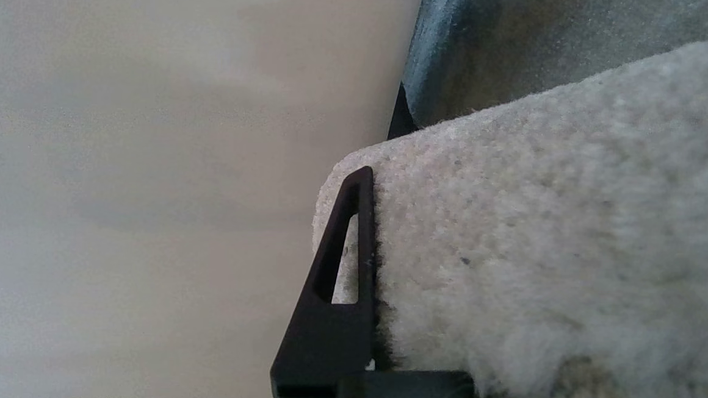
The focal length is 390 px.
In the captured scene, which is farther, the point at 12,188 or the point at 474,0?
the point at 474,0

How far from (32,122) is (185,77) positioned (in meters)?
0.068

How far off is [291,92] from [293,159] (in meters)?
0.047

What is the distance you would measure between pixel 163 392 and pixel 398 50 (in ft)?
1.467

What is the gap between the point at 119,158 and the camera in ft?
0.646

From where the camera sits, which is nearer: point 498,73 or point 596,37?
point 596,37

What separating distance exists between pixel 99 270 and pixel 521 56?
1.161 ft

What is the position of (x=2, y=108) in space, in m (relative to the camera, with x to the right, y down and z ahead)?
(-0.144, -0.037, 0.165)

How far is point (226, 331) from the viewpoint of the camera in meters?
0.373

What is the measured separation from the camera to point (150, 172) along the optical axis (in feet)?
0.684

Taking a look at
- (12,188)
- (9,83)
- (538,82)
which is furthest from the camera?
(538,82)

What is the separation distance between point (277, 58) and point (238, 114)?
3.6cm

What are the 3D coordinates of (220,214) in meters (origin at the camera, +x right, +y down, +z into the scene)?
(-0.083, 0.010, 0.247)

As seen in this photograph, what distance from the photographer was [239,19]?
16.0 cm

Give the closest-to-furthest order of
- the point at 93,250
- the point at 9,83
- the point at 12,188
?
the point at 9,83
the point at 12,188
the point at 93,250

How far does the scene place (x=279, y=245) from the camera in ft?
0.955

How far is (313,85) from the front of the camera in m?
0.193

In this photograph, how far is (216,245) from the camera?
271 millimetres

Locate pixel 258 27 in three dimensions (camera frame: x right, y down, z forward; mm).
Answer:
(-40, -72, 165)

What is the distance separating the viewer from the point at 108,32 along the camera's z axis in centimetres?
15.2

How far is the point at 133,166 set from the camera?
0.203 meters

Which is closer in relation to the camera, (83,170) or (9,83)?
(9,83)

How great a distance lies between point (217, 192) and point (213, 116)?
5.5cm
